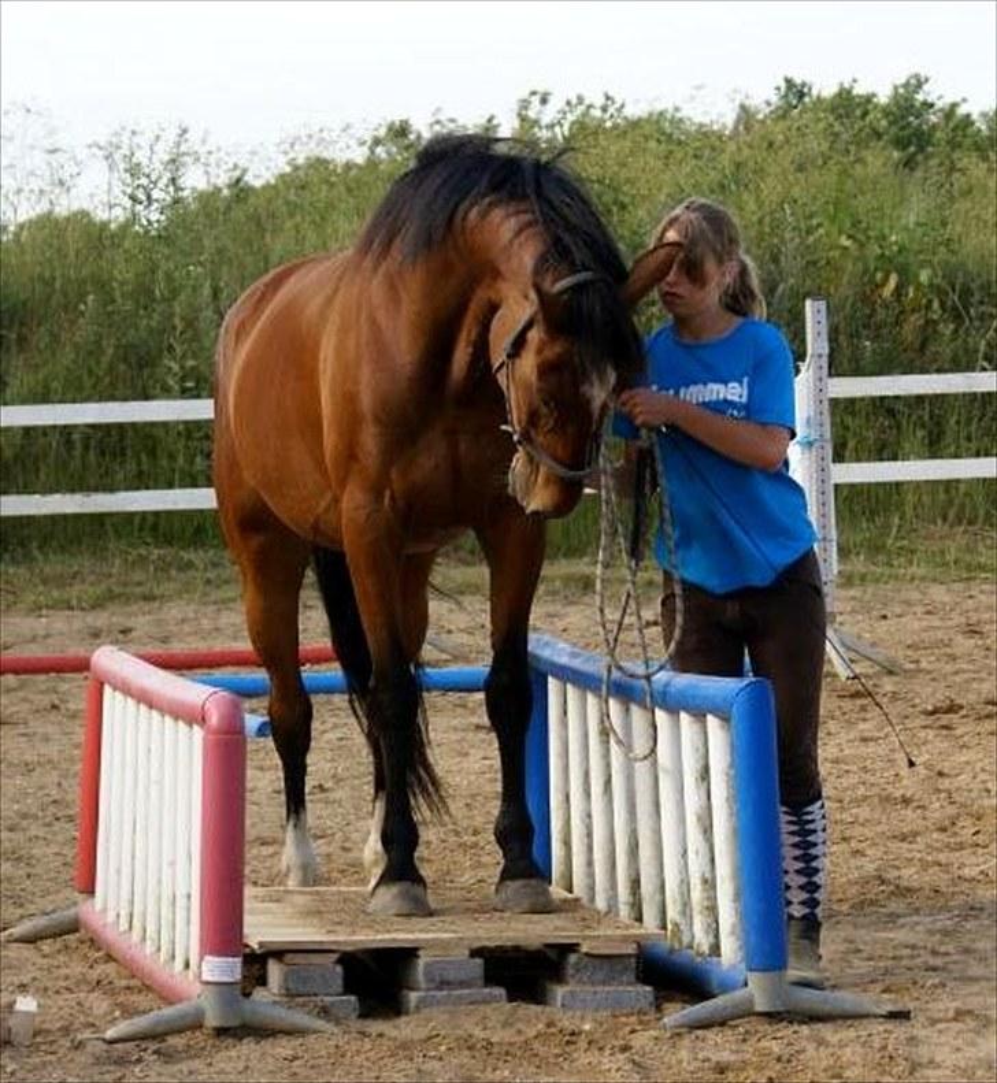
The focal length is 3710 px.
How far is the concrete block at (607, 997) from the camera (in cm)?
830.9
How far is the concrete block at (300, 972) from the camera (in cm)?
826.0
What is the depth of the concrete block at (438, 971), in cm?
826.0
